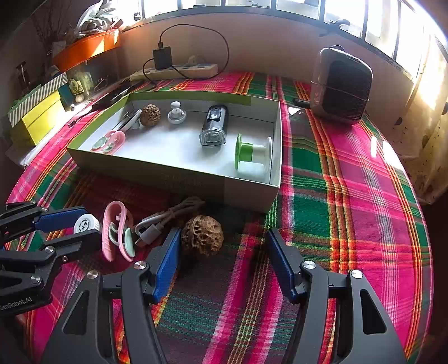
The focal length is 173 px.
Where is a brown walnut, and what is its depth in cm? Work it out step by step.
Location: (202, 235)
Endpoints: (181, 236), (223, 236)
Size in pixels = 223 − 181 = 42 px
Actual size ≈ 2.7 cm
Depth = focal length × actual size ÷ size in pixels = 173 × 2.7 ÷ 42 = 11.1 cm
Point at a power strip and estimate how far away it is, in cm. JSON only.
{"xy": [173, 71], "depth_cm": 35.9}
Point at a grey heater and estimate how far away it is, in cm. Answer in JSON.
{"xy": [340, 87], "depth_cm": 19.1}
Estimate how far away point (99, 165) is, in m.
0.147
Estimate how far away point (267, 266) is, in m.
0.111
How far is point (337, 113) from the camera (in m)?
0.227
